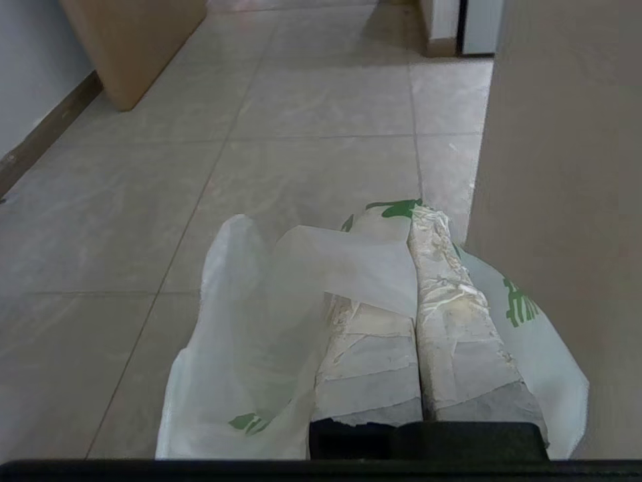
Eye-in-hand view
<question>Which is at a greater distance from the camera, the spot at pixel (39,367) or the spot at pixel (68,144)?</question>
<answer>the spot at pixel (68,144)</answer>
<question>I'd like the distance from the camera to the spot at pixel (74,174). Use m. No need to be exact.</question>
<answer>approximately 1.4 meters</answer>
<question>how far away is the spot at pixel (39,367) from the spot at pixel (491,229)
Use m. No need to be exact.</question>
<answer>approximately 0.9 meters</answer>
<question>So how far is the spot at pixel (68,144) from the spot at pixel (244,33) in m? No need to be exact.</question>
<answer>approximately 1.0 meters</answer>
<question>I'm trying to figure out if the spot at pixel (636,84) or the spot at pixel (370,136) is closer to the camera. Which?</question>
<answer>the spot at pixel (636,84)</answer>
